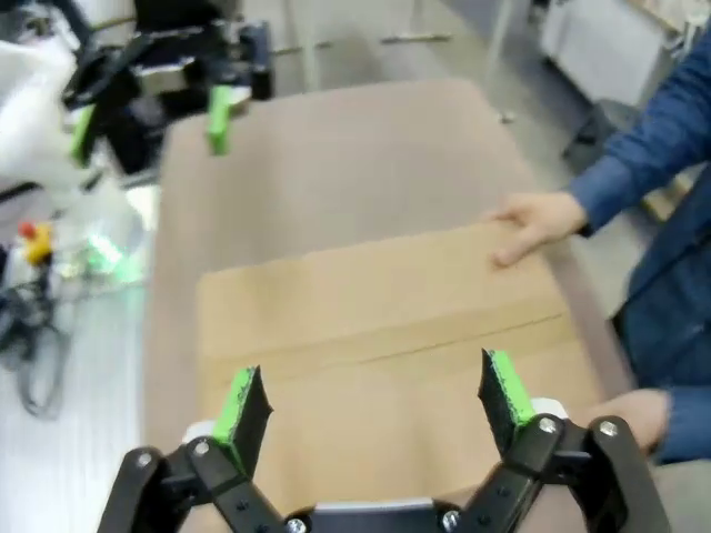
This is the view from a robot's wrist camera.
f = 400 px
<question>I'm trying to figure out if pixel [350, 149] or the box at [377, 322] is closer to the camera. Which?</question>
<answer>The box at [377, 322] is closer to the camera.</answer>
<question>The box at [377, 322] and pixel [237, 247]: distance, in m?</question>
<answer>Close to 0.263 metres.</answer>
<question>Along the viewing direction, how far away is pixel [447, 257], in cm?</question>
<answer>Roughly 39.0 centimetres.</answer>
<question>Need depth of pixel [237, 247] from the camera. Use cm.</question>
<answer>Roughly 53.1 centimetres from the viewpoint.</answer>
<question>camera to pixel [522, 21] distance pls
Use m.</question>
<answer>Maybe 2.652 metres.</answer>
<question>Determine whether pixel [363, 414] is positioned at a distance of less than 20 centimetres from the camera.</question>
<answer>No.</answer>
